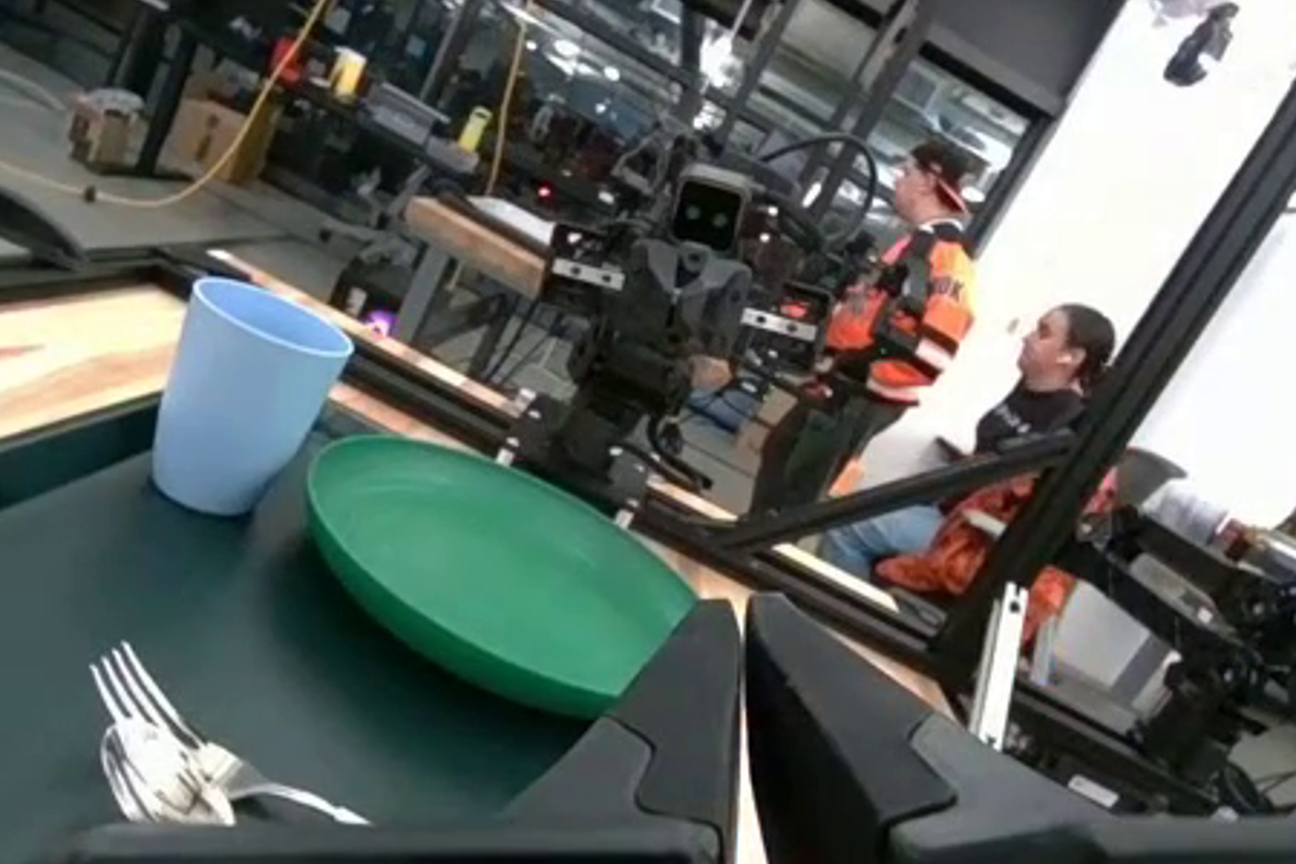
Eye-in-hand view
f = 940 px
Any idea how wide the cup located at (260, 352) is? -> About 0.066m, judging by the image.
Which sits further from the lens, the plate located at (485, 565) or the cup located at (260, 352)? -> The plate is deeper.
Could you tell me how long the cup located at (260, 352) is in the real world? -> 0.114m or so.
